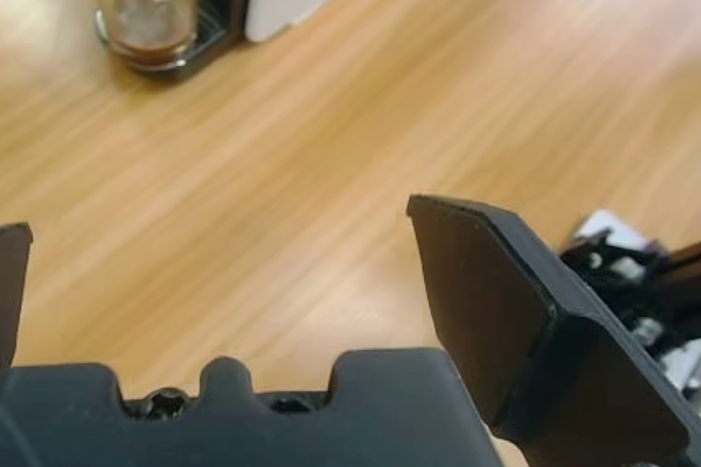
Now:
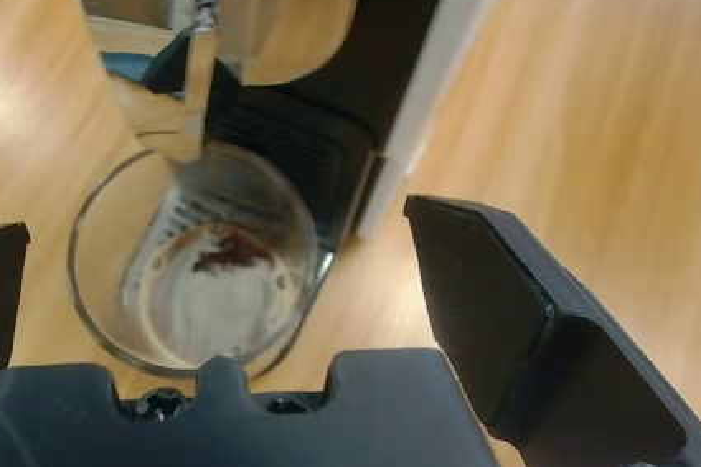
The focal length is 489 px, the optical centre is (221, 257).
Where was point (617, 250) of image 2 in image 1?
[389, 98]
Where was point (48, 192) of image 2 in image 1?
out of view
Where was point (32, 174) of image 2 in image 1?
out of view
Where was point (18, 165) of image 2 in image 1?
out of view
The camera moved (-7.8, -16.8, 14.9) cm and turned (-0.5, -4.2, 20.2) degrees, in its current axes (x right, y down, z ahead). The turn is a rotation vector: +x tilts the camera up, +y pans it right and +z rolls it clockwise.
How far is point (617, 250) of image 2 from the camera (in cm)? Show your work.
Same point in image 1: (389, 98)
Lens distortion: small
With the camera's turn undone = (389, 98) rotated by (0.5, 4.2, -20.2) degrees = (361, 34)
Parallax in x = 361 - 617 = -256 px
Pixels from centre = 361 - 221 = 140 px
Depth = (focal length * move right - pixels from centre * move ahead) / parallax = (489 * (-7.8) - 140 * 14.9) / (-256) = (-3814.2 - 2086) / (-256) = -5900.2 / (-256) = 23.0 cm
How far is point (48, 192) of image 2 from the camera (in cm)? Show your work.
Same point in image 1: out of view, so can't triangulate
Estimated depth ~ 27.2 cm
